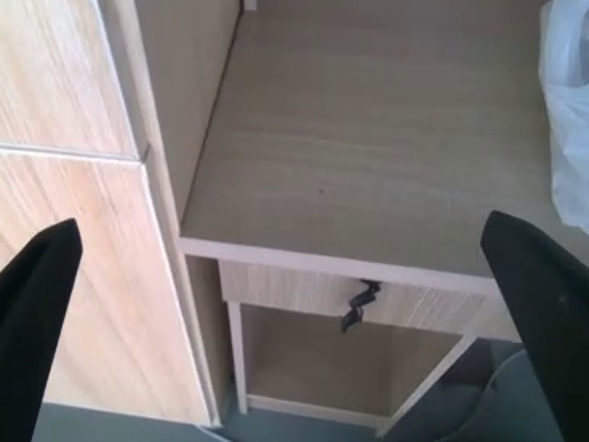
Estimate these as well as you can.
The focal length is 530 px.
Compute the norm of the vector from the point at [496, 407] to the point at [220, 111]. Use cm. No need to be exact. Roughly 85 cm
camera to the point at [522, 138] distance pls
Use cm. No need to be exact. Roughly 54 cm
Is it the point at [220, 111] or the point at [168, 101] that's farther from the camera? The point at [220, 111]
